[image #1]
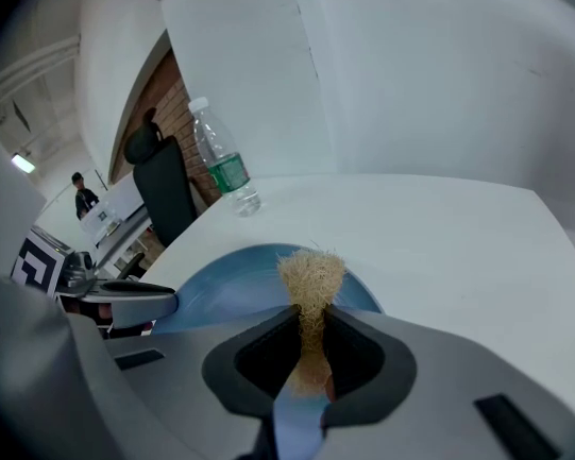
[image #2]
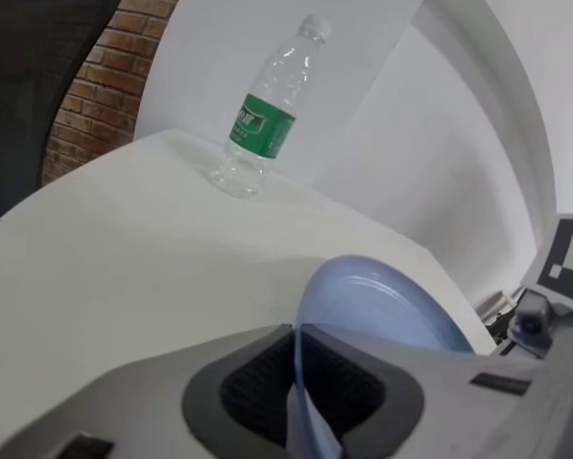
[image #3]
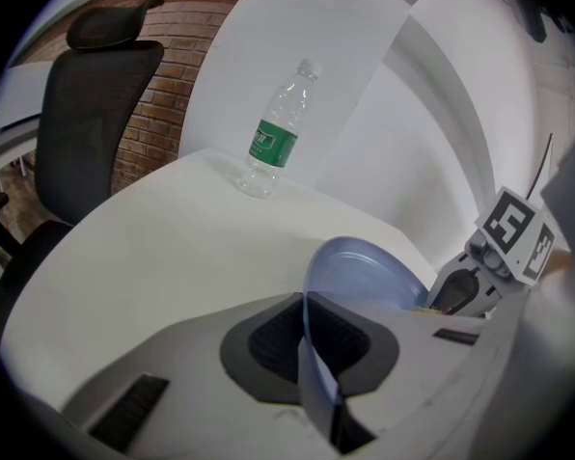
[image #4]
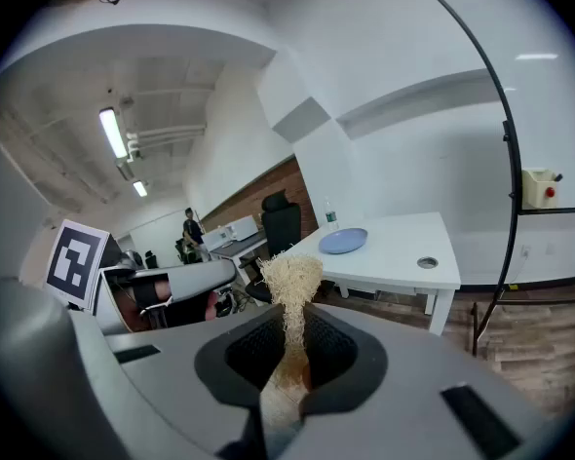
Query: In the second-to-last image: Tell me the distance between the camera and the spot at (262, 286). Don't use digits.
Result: one hundred twenty-eight millimetres
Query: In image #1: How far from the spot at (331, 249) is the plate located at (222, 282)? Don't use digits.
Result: one hundred forty-six millimetres
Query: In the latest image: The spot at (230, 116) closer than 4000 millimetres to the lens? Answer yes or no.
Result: yes
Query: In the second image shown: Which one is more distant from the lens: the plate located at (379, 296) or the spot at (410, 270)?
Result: the spot at (410, 270)
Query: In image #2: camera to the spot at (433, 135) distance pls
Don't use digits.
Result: five hundred thirty-nine millimetres
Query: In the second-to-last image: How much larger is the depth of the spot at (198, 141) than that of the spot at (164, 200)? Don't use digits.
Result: one hundred sixty-seven millimetres
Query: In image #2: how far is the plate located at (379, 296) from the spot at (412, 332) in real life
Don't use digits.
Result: sixty millimetres
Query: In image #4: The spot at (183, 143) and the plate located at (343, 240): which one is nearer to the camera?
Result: the plate located at (343, 240)
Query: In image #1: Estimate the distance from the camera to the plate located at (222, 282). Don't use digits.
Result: two hundred two millimetres
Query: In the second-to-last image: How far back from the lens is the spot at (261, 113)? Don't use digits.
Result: two hundred eighty-four millimetres
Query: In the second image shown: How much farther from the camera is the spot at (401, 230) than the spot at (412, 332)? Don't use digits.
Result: five hundred eighty-five millimetres
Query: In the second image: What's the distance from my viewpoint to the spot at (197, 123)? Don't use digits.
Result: three hundred thirty-two millimetres
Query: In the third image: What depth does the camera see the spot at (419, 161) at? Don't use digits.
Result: five hundred twenty-two millimetres
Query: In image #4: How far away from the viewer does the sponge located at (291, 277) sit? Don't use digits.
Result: ninety-seven millimetres
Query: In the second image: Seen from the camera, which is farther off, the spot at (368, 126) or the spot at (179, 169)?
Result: the spot at (368, 126)
